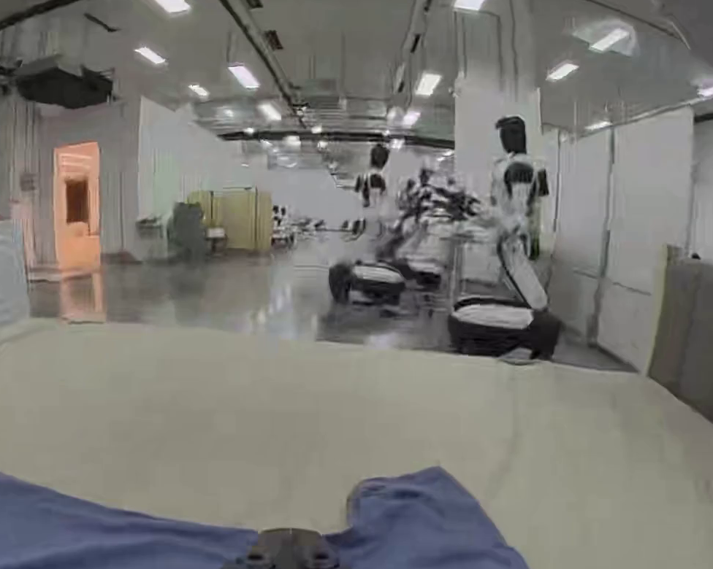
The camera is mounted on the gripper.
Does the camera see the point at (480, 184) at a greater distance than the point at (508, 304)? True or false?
true
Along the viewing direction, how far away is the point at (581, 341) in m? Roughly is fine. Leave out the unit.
3.2
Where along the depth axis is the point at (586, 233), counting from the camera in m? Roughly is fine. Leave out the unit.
3.3
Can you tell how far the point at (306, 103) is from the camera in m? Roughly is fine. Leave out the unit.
7.9
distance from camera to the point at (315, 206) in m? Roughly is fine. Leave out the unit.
7.6
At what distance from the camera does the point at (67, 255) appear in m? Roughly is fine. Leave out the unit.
6.5
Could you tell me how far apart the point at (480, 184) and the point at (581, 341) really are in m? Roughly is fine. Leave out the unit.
3.1
